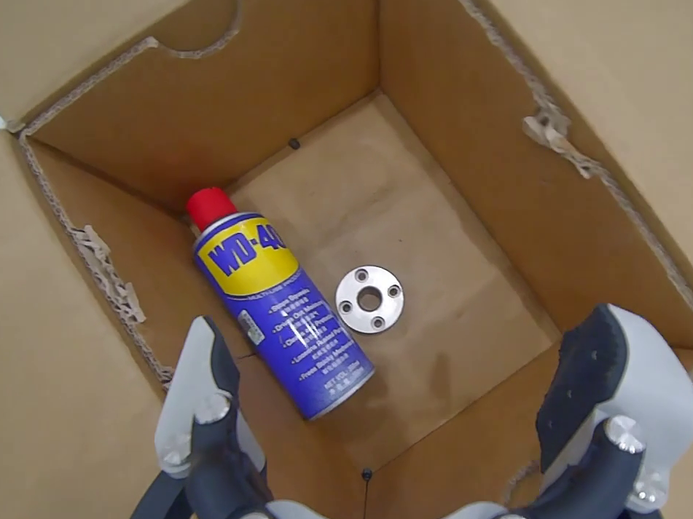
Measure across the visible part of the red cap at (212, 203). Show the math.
True span ~ 3.1 cm
Edges: (190, 216), (226, 196)
Span in the image = sqrt((226 - 190)**2 + (216 - 196)**2) = 41 px
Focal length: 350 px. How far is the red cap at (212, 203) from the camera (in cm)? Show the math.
Distance = focal length * true span / span in the image = 350 * 3.1 / 41 = 26.5 cm
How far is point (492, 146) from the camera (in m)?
0.228
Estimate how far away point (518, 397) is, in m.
0.266
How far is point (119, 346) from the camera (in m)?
0.151
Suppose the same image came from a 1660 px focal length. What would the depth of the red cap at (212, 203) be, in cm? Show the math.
Distance = focal length * true span / span in the image = 1660 * 3.1 / 41 = 125.5 cm
